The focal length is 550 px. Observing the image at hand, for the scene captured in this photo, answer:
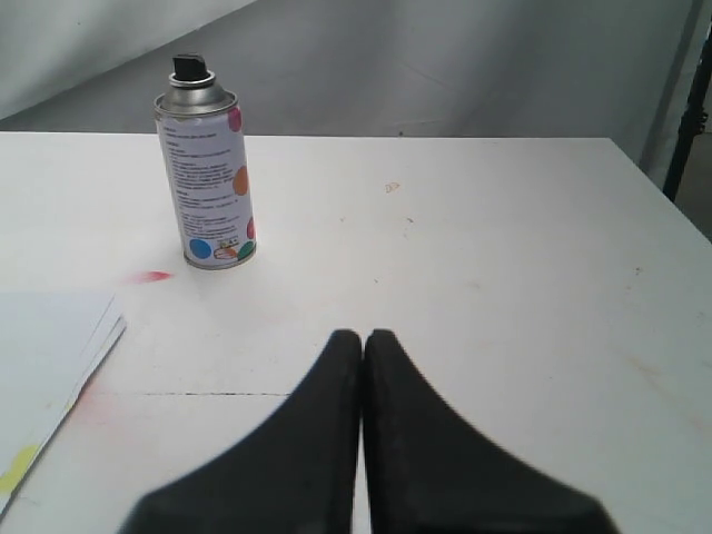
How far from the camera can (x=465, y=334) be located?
1.161 feet

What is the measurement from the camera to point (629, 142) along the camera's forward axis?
78.6 cm

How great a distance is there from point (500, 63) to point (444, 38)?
0.082 meters

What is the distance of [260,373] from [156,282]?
12.5cm

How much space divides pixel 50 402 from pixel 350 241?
231mm

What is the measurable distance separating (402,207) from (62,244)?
0.281 m

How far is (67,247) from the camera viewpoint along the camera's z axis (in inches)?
17.27

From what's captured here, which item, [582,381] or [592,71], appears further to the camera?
[592,71]

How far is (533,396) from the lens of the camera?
0.312 meters

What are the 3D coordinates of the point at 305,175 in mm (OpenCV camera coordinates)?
(-49, -67, 537)

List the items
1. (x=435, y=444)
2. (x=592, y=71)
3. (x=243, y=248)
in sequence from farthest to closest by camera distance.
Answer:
(x=592, y=71)
(x=243, y=248)
(x=435, y=444)

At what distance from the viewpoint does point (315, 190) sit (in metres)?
0.512

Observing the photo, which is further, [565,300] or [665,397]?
[565,300]

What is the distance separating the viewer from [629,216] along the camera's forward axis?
47.4 cm

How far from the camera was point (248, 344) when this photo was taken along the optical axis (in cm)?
34.8

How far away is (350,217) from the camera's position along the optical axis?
472mm

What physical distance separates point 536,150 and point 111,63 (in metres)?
0.526

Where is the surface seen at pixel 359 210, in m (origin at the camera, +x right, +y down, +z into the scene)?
(0.004, -0.029, 0.483)

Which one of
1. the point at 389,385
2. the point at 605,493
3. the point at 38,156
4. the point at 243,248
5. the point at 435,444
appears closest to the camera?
the point at 435,444

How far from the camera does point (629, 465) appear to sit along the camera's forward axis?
27.5cm

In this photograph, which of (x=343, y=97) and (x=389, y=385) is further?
(x=343, y=97)

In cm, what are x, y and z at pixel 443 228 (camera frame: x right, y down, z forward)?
(7.4, -1.3, 45.9)

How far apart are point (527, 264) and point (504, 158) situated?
0.185 metres
